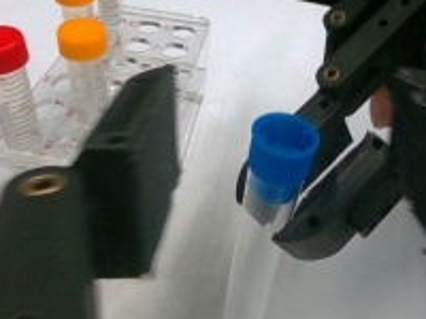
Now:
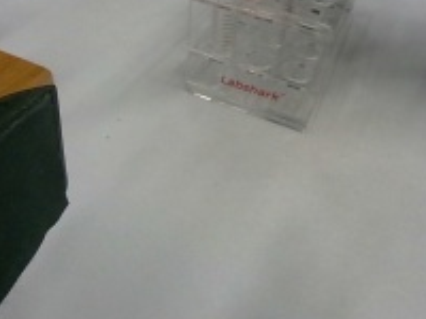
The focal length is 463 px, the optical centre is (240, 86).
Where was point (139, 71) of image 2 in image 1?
out of view
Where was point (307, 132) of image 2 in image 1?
[154, 275]
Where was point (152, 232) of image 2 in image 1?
out of view
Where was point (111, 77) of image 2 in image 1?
out of view
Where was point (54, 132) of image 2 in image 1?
on the gripper
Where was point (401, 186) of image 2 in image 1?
out of view
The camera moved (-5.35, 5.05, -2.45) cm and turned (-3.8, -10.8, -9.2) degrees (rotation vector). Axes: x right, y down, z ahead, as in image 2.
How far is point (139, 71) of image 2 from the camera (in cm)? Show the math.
Same point in image 1: out of view, so can't triangulate
Depth ≈ 30.4 cm
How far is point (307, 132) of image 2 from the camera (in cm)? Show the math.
Same point in image 1: (154, 275)
Lens distortion: small
Without the rotation = (154, 275) rotated by (3.8, 10.8, 9.2) degrees = (218, 228)
Disparity in y = 228 − 132 = 96 px
Pixels from centre = 228 − 86 = 142 px
Depth = (focal length × move down − pixels from centre × move ahead) / disparity = (463 × 5.05 − 142 × (-2.45)) / 96 = (2338.15 − (-347.9)) / 96 = 2686.05 / 96 = 28.0 cm
